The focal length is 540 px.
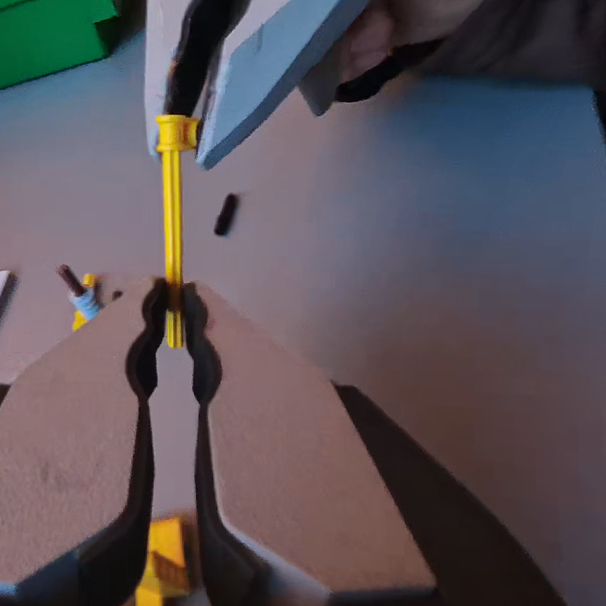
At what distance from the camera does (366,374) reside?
20.2cm

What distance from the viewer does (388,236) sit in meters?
0.239

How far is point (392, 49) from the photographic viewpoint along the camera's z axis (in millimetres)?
249

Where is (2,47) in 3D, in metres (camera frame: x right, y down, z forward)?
(-0.200, -0.170, 0.333)

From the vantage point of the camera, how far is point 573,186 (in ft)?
0.797

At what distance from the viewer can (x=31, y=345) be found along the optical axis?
0.737 ft

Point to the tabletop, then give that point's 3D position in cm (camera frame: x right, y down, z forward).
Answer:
(405, 317), at (3.5, 0.6, 21.5)

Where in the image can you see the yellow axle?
[171,227]

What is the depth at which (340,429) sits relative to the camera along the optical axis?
0.089 metres

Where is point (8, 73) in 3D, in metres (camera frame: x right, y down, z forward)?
(-0.205, -0.160, 0.348)

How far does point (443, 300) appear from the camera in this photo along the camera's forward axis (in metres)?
0.218

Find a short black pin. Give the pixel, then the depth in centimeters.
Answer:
(225,214), 25.2 centimeters

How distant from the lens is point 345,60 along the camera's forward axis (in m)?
0.221
